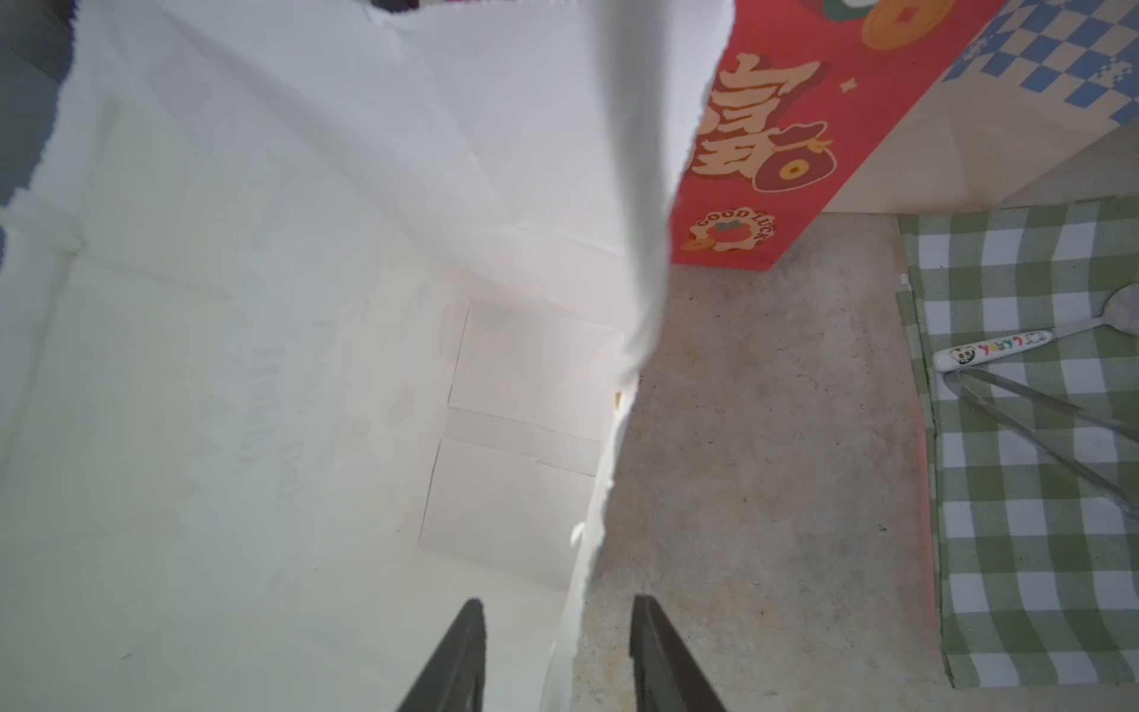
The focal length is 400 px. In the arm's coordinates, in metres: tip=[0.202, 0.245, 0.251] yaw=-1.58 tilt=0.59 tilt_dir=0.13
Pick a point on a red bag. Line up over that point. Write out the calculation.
Red bag: at (828, 67)
Where the gripper would land: (591, 482)
Error right in the picture ≈ 0.102 m
Error up in the picture ≈ 0.177 m
Picture right, in the arm's axes = (cos(yaw), sin(yaw)) = (cos(-1.58), sin(-1.58)) = (-0.009, -1.000)
Picture up, in the arm's axes = (-sin(yaw), cos(yaw)) = (1.000, -0.009)
Move = error right × picture right + error up × picture up = 0.102 × (-0.009, -1.000) + 0.177 × (1.000, -0.009) = (0.176, -0.104) m
Goal = tip + move = (0.202, 0.245) + (0.176, -0.104) = (0.378, 0.141) m
Distance to move = √(0.176² + (-0.104)²) = 0.204 m
Lined up already (within 0.02 m)? 0.204 ≥ 0.02, so no
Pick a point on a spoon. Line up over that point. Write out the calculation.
Spoon: at (963, 354)
Where the gripper would land: (591, 482)
Error right in the picture ≈ 0.276 m
Error up in the picture ≈ 0.094 m
Picture right, in the arm's axes = (cos(yaw), sin(yaw)) = (cos(-1.58), sin(-1.58)) = (-0.009, -1.000)
Picture up, in the arm's axes = (-sin(yaw), cos(yaw)) = (1.000, -0.009)
Move = error right × picture right + error up × picture up = 0.276 × (-0.009, -1.000) + 0.094 × (1.000, -0.009) = (0.092, -0.277) m
Goal = tip + move = (0.202, 0.245) + (0.092, -0.277) = (0.294, -0.032) m
Distance to move = √(0.092² + (-0.277)²) = 0.292 m
Lined up already (within 0.02 m)? 0.292 ≥ 0.02, so no
